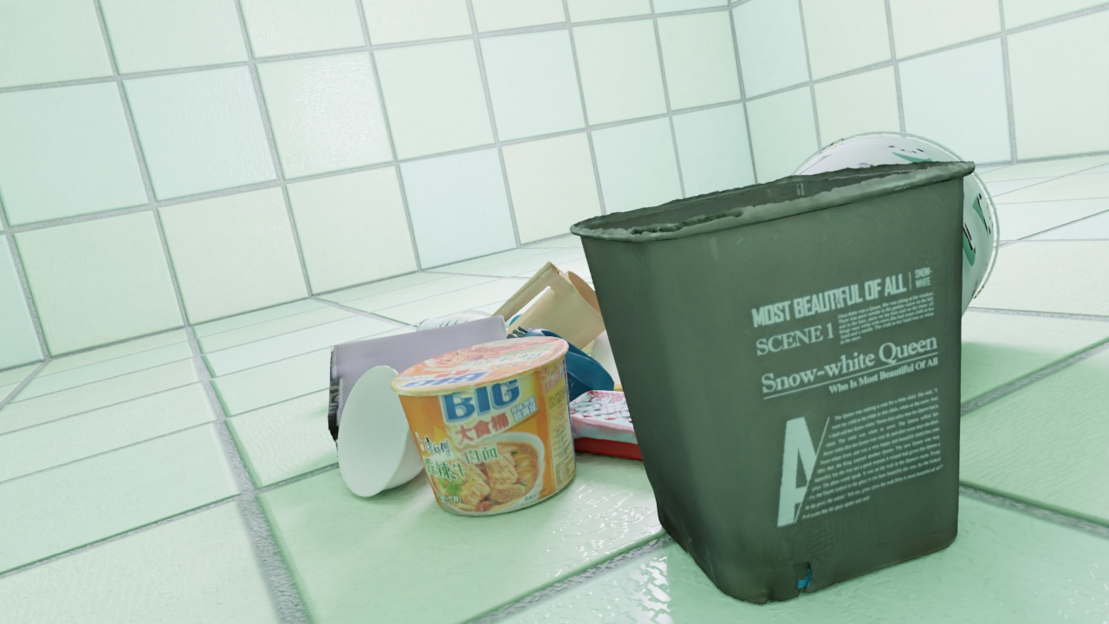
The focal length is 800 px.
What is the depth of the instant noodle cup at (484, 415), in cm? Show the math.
Edges: (391, 388), (566, 388)
Real size ~ 14.6 cm
Apparent size = 566 - 391 = 175 px
Depth = focal length * real size / apparent size = 800 * 14.6 / 175 = 66.7 cm
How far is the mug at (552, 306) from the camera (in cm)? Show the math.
Edges: (524, 283), (592, 349)
Real size ~ 11.3 cm
Apparent size = sqrt((592 - 524)**2 + (349 - 283)**2) = 95 px
Depth = focal length * real size / apparent size = 800 * 11.3 / 95 = 95.2 cm
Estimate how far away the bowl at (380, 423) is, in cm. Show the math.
Edges: (365, 372), (395, 487)
Real size ~ 11.1 cm
Apparent size = sqrt((395 - 365)**2 + (487 - 372)**2) = 119 px
Depth = focal length * real size / apparent size = 800 * 11.1 / 119 = 74.6 cm
